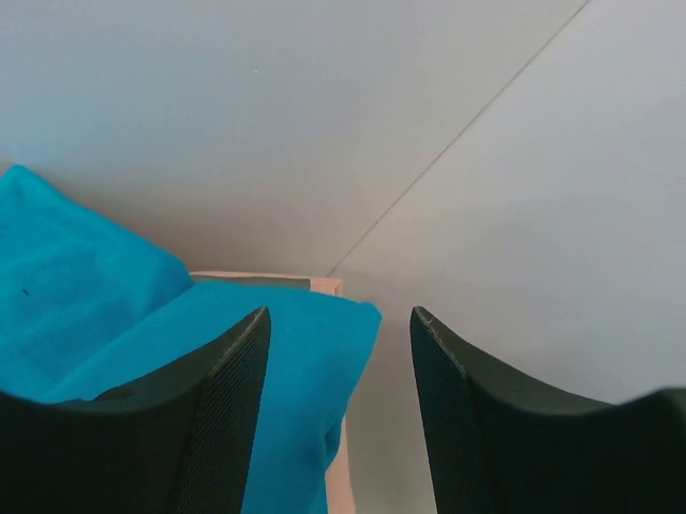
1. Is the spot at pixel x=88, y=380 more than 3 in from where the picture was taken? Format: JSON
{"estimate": true}
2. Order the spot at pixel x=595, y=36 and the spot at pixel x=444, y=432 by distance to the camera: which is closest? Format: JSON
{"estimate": "spot at pixel x=444, y=432"}
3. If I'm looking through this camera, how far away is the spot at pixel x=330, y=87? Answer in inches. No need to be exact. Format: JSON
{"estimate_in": 8}
